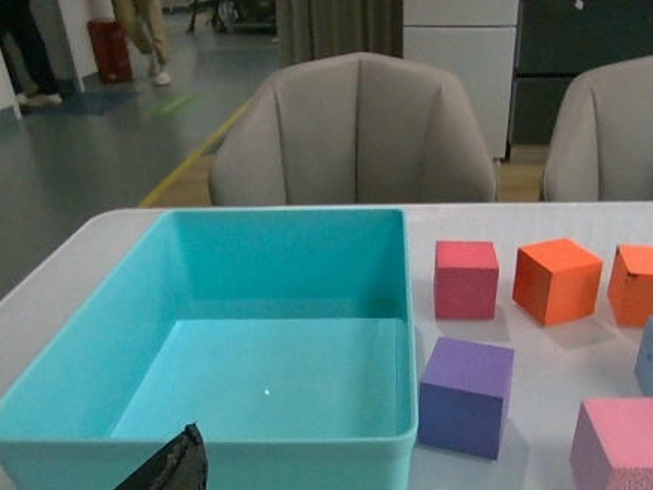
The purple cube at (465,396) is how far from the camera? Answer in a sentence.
Along the camera's viewing axis, the purple cube at (465,396) is 393 millimeters out.
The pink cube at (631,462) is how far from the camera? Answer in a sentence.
Along the camera's viewing axis, the pink cube at (631,462) is 321 millimeters out.
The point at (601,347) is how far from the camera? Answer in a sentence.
Along the camera's viewing axis, the point at (601,347) is 532 millimeters out.
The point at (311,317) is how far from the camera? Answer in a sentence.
Along the camera's viewing axis, the point at (311,317) is 604 millimeters out.
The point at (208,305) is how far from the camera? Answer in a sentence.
Along the camera's viewing axis, the point at (208,305) is 633 millimeters out.
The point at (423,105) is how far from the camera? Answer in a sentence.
Along the camera's viewing axis, the point at (423,105) is 1015 millimeters out.
